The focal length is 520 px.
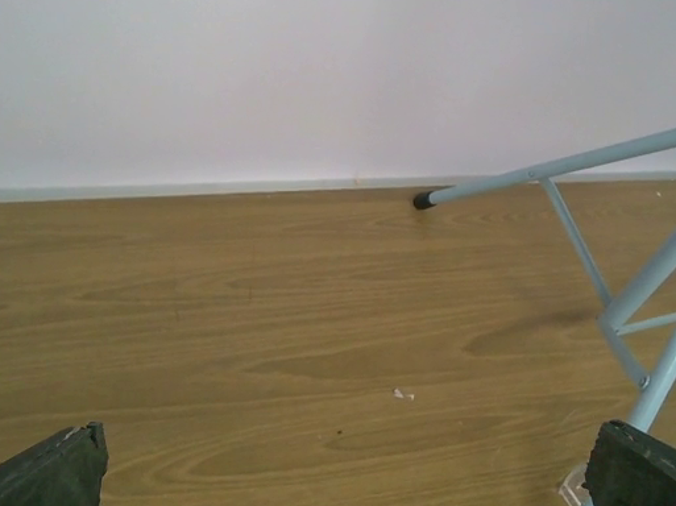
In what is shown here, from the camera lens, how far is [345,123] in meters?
0.559

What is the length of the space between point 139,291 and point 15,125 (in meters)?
0.193

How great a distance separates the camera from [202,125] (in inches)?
20.41

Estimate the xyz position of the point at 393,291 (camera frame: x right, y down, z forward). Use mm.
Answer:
(53, 37, 494)

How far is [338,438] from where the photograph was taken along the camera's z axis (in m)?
0.384

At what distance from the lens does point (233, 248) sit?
0.500 metres

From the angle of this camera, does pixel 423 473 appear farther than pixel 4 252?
No

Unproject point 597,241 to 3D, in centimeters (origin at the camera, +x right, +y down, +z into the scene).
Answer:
(30.4, -1.3, 60.1)

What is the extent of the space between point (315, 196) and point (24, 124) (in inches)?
11.22

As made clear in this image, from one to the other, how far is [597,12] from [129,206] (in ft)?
1.699

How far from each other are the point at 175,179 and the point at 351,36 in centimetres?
23.3

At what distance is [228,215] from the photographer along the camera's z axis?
1.736 ft

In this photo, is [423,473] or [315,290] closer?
[423,473]

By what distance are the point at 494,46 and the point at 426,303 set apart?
0.905 ft

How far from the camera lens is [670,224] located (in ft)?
2.142

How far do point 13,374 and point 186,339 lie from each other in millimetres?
125

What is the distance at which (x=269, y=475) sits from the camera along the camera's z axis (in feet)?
1.169

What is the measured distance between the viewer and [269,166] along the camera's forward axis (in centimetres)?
57.5

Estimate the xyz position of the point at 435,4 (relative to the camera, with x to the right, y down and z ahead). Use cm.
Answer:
(9.1, -23.2, 48.8)

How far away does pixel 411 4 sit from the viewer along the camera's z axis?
0.483m

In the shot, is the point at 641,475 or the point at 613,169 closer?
the point at 641,475

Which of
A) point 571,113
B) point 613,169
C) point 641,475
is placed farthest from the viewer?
point 613,169

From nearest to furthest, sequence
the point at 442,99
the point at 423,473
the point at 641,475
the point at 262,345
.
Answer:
the point at 641,475 → the point at 423,473 → the point at 262,345 → the point at 442,99
